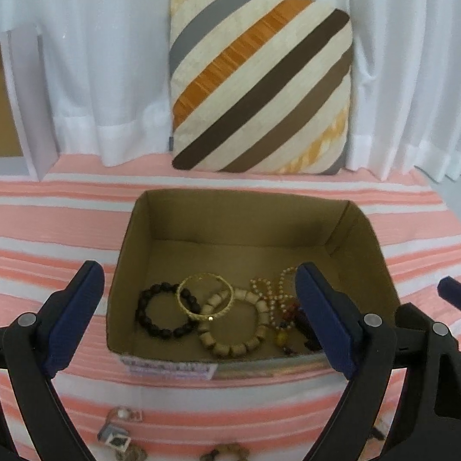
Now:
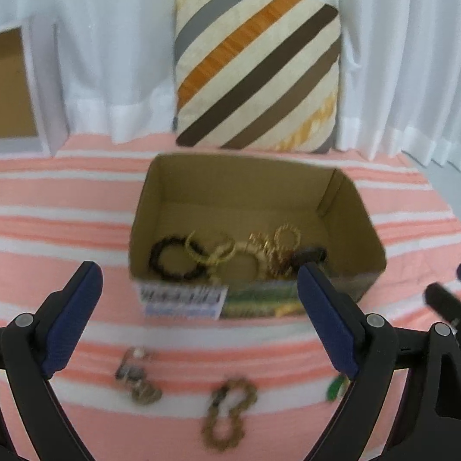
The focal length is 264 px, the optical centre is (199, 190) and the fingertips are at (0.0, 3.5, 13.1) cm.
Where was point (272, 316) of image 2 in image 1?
[270, 376]
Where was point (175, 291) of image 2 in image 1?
[158, 363]
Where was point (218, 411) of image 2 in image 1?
out of view
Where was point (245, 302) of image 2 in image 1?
[240, 370]
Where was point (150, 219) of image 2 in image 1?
[137, 263]
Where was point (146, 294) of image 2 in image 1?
[126, 362]
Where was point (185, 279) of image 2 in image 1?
[174, 337]
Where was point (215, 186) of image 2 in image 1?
[212, 224]
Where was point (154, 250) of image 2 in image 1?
[142, 300]
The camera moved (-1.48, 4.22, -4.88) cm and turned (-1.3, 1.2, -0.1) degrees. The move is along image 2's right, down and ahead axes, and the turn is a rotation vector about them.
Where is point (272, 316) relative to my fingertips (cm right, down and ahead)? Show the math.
Same point in image 1: (270, 376)
Lens distortion: too large to triangulate
Depth ≈ 26.8 cm
Right of the camera ≈ 8.4 cm
Down from the camera ≈ 14.3 cm
Offset = (right, down, depth) - fingertips = (8.4, 14.3, 26.8) - (0.0, 3.5, 13.1) = (8.4, 10.8, 13.7) cm
Between the fingers? no
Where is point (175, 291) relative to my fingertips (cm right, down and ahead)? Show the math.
Same point in image 1: (158, 363)
Lens distortion: too large to triangulate
Depth ≈ 22.8 cm
Right of the camera ≈ -2.1 cm
Down from the camera ≈ 9.2 cm
Offset = (right, down, depth) - fingertips = (-2.1, 9.2, 22.8) - (0.0, 3.5, 13.1) = (-2.1, 5.7, 9.7) cm
Between the fingers? no
